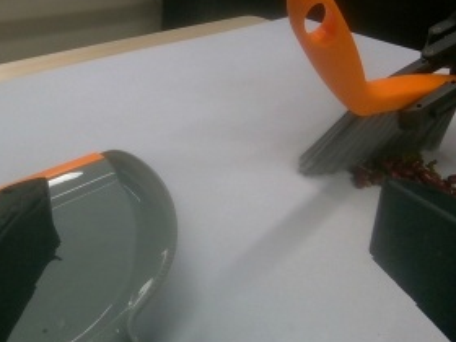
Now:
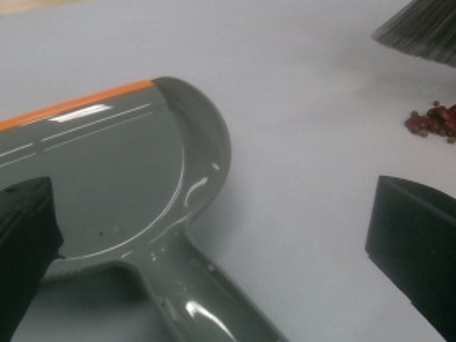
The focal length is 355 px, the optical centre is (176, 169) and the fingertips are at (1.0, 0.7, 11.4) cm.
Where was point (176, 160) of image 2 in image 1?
[127, 239]
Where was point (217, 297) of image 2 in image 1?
out of view
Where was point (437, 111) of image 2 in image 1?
[378, 162]
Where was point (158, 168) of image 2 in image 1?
[109, 250]
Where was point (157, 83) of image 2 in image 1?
[106, 156]
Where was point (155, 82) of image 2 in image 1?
[105, 155]
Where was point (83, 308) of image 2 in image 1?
out of view
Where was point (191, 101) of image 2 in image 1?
[140, 175]
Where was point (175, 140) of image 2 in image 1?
[126, 216]
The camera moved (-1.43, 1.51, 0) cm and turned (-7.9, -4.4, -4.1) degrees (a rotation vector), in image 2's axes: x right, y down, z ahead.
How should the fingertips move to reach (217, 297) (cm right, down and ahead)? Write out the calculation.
Same point in image 1: out of view, so can't triangulate
Depth by eye ≈ 12.8 cm
Right of the camera = (x - centre x) · depth / focal length = (217 - 176) · 12.8 / 355 = 1.5 cm
Down from the camera = (y - centre y) · depth / focal length = (297 - 169) · 12.8 / 355 = 4.6 cm
Offset = (right, down, depth) - fingertips = (1.5, 4.6, 12.8) - (1.0, 0.7, 11.4) = (0.5, 3.9, 1.4) cm
Between the fingers? no
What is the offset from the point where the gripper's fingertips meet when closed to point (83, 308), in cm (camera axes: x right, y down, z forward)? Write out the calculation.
Same point in image 1: out of view, so can't triangulate
Depth by eye ≈ 15.4 cm
Right of the camera = (x - centre x) · depth / focal length = (83 - 176) · 15.4 / 355 = -4.0 cm
Down from the camera = (y - centre y) · depth / focal length = (308 - 169) · 15.4 / 355 = 6.0 cm
Offset = (right, down, depth) - fingertips = (-4.0, 6.0, 15.4) - (1.0, 0.7, 11.4) = (-5.0, 5.3, 4.0) cm
Between the fingers? no
